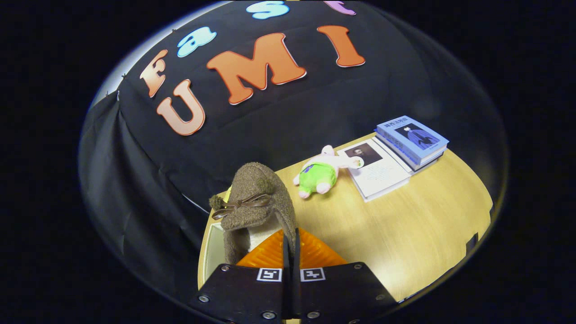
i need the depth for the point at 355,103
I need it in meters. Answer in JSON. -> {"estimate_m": 0.589}
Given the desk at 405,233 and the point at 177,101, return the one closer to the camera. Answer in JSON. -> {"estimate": "desk at 405,233"}
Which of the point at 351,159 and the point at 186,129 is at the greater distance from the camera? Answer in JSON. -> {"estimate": "point at 186,129"}
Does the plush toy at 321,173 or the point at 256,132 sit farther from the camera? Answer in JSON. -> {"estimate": "point at 256,132"}
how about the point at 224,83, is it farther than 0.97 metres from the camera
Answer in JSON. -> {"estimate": false}
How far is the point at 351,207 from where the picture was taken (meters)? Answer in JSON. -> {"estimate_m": 0.396}
